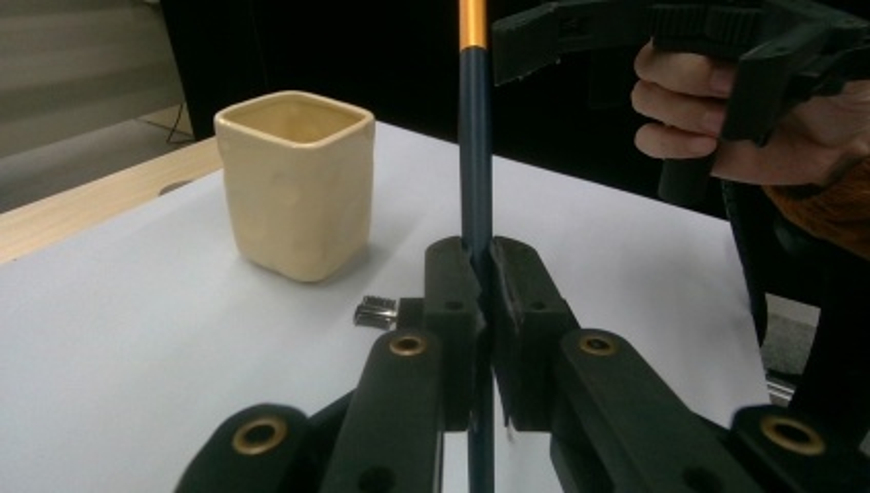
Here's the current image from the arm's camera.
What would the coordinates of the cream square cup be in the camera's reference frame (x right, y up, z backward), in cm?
(-8.7, 3.5, -27.3)

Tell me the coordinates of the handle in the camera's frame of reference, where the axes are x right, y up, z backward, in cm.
(13.4, 3.8, -23.9)

